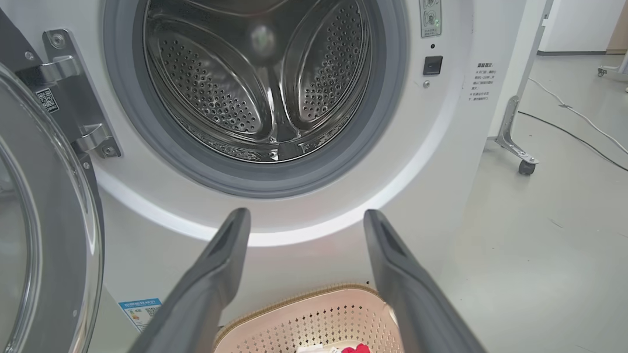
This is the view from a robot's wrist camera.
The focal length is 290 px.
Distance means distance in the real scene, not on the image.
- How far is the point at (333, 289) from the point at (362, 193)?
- Around 158 mm
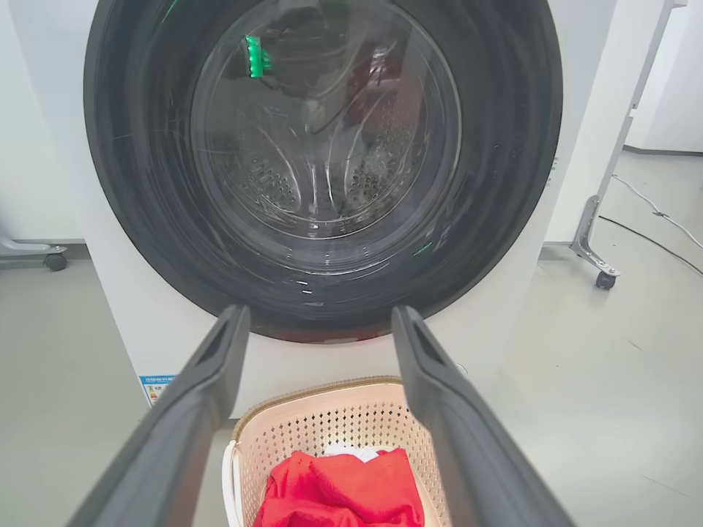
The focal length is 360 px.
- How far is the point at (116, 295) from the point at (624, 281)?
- Around 1304 mm
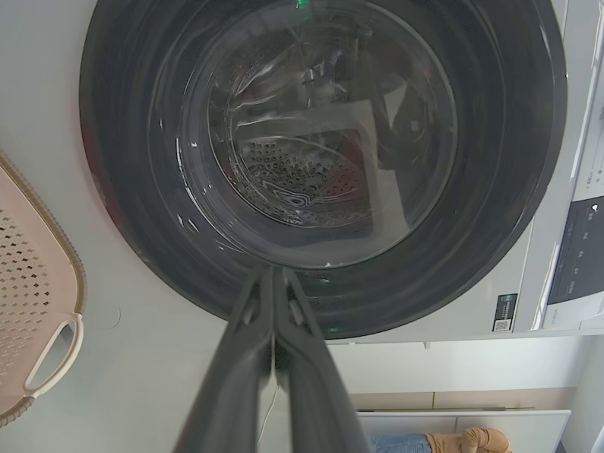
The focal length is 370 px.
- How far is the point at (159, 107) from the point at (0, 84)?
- Around 186 mm
